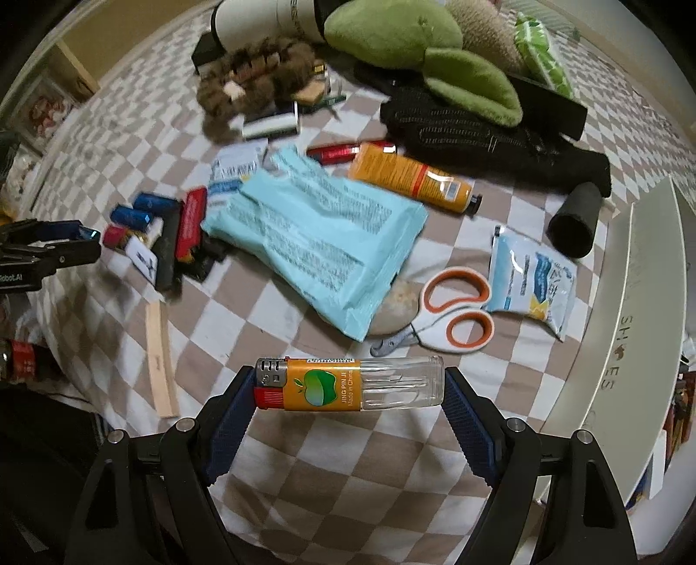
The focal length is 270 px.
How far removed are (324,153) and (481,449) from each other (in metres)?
0.253

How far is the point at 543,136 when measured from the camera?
0.593 feet

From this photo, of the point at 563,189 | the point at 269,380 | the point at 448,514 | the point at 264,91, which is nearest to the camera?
the point at 269,380

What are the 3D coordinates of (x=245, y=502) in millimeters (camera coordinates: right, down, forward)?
(-92, 177, 173)

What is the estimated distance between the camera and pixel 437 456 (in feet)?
0.590

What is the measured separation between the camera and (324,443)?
0.186 metres

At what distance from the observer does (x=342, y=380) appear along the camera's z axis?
0.338 ft

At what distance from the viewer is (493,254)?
19.6cm

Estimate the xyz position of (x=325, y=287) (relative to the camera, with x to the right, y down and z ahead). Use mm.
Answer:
(-18, -9, 190)

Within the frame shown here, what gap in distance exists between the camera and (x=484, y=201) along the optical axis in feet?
0.707

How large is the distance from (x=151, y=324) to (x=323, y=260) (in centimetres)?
18.6

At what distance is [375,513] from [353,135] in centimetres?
35.3

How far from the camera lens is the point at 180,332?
0.694 ft

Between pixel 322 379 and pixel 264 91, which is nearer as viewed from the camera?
pixel 322 379

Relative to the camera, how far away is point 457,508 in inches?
6.41

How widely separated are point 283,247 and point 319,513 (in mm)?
217

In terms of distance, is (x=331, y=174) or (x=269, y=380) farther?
(x=331, y=174)
